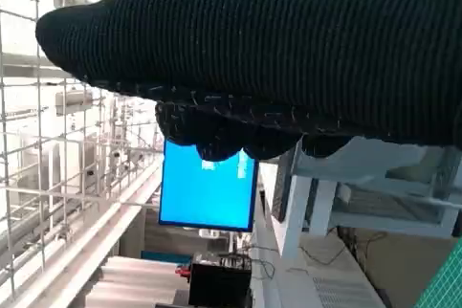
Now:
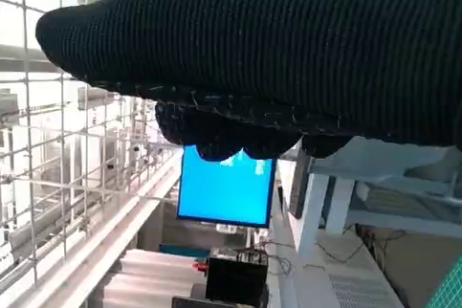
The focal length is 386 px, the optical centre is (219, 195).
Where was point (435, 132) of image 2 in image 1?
on the gripper
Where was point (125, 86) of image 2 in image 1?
on the gripper
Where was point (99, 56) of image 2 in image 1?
on the gripper
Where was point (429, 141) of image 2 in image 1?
on the gripper
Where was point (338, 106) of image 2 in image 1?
on the gripper
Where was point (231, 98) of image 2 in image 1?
on the gripper
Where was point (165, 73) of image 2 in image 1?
on the gripper
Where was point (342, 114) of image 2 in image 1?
on the gripper
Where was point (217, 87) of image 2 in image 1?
on the gripper
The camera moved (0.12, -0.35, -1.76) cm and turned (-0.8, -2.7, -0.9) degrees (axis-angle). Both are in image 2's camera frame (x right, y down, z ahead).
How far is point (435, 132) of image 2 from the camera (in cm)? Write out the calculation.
In image 1: it moves with the camera, so can't triangulate
Estimated depth ≈ 5.8 cm
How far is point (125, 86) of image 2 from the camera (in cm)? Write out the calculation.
In image 1: it moves with the camera, so can't triangulate
Estimated depth ≈ 7.7 cm
